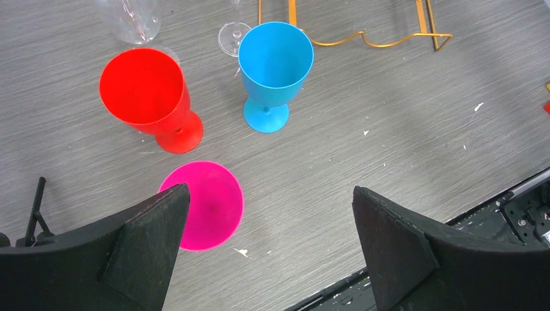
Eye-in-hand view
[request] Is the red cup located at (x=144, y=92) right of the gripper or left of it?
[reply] Left
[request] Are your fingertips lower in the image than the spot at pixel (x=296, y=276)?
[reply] No
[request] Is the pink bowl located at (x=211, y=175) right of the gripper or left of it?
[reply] Left
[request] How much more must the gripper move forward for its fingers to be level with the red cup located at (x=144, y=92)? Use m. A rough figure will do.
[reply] About 0.20 meters
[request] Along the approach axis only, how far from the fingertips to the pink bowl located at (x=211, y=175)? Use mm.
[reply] About 98 millimeters
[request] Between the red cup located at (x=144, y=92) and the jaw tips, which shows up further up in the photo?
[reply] The red cup located at (x=144, y=92)
